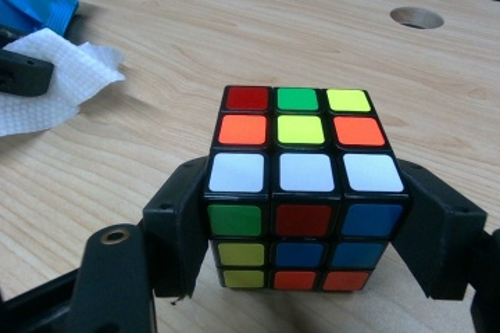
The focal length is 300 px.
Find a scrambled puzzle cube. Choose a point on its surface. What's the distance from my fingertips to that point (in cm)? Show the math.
Where the fingertips would meet: pixel (291, 189), depth: about 11.2 cm
Scrambled puzzle cube: pixel (307, 196), depth: about 7.5 cm
Forward = object depth - fingertip depth = 7.5 - 11.2 = -3.7 cm
Right of the fingertips: about 0.1 cm
Down from the fingertips: about -0.1 cm
Total distance = sqrt(forward^2 + right^2 + down^2) = sqrt((-3.7)^2 + 0.1^2 + (-0.1)^2) = 3.7 cm
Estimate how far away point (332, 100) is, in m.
0.10
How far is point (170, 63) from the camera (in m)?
0.23
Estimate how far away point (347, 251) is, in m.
0.09
